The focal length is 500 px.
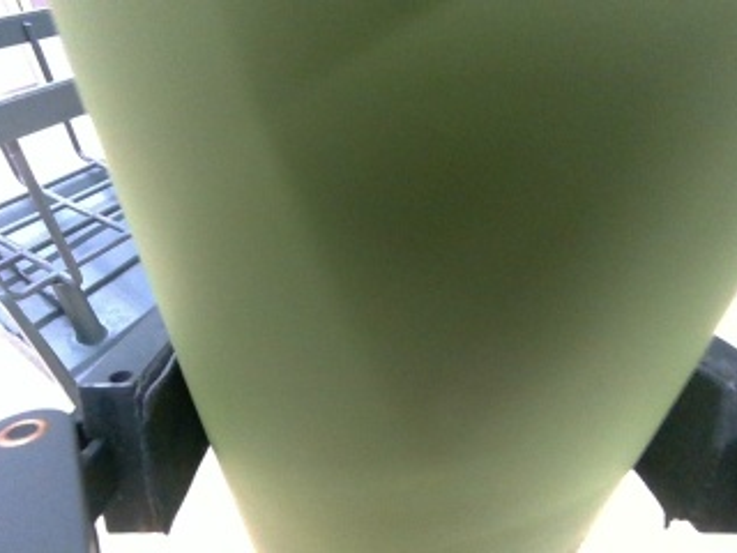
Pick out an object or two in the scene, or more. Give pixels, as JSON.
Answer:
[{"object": "bottle", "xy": [427, 231]}]

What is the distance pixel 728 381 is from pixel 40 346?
15.8 centimetres

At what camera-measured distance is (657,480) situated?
3.11 inches

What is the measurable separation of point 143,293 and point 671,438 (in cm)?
17.3

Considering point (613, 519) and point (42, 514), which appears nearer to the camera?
point (42, 514)

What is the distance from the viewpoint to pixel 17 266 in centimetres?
18.2

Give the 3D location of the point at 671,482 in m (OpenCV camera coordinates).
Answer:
(0.046, 0.031, 0.076)

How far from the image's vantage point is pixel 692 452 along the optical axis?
71 millimetres

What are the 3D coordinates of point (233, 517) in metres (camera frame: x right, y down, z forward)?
(-0.039, 0.070, 0.143)

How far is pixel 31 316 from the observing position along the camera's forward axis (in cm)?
17.3

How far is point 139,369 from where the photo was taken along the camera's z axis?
6.8 centimetres

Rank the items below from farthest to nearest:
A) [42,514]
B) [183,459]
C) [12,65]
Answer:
[12,65]
[183,459]
[42,514]

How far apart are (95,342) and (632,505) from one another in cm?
17.7

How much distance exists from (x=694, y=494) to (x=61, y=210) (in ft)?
0.691

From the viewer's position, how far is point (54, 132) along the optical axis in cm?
36.1

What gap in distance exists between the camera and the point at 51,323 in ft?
0.565

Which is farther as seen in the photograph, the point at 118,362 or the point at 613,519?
the point at 613,519

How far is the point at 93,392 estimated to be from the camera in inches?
2.52
